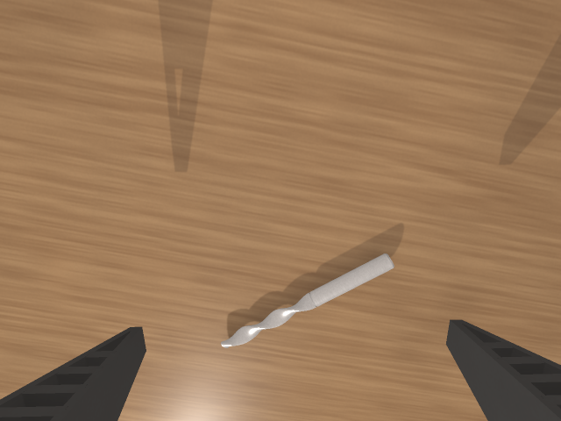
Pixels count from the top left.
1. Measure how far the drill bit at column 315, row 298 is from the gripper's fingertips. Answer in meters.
0.021
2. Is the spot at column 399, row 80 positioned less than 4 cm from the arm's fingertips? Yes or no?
No
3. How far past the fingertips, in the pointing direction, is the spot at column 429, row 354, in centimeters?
2.6
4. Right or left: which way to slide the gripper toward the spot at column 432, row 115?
right
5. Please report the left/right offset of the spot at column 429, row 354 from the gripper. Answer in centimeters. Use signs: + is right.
+6.1
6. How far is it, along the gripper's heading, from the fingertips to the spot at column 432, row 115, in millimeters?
25
